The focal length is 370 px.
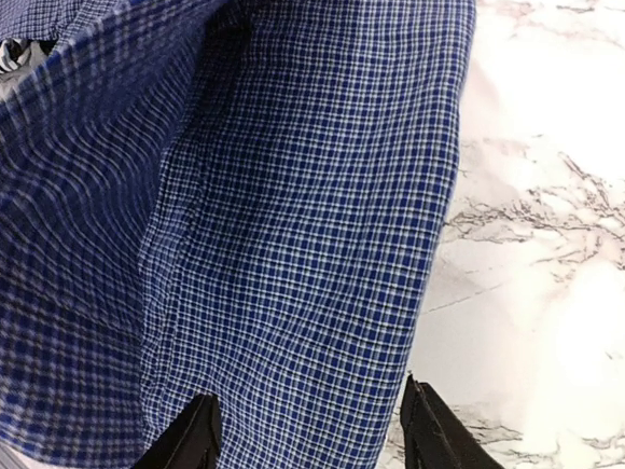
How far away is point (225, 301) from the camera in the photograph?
0.661 ft

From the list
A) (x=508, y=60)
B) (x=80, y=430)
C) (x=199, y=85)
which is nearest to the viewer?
(x=80, y=430)

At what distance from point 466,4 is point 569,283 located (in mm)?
170

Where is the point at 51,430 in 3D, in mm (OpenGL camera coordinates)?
(-70, -54, -73)

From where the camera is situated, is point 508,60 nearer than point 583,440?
No

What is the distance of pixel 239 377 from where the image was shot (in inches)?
7.60

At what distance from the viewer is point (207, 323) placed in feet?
0.670

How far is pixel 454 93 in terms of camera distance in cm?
17.4

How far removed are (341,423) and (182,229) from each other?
143mm

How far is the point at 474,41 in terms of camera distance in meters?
0.192

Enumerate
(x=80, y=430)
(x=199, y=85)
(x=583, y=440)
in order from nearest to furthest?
(x=80, y=430) < (x=583, y=440) < (x=199, y=85)

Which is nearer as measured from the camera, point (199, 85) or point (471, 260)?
point (471, 260)

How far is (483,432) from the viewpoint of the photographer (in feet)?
0.547

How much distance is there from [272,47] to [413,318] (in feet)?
0.575

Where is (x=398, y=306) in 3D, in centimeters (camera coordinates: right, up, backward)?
(4.0, -3.3, -16.7)

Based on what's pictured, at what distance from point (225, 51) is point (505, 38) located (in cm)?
18.4

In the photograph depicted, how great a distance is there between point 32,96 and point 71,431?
91 millimetres

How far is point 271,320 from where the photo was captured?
19.2 cm

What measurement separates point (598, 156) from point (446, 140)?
97 millimetres

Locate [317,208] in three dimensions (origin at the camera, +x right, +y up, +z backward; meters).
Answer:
(0.003, 0.014, -0.195)

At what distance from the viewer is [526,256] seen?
17.3 cm

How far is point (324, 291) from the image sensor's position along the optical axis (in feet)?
0.605

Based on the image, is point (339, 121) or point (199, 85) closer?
point (339, 121)
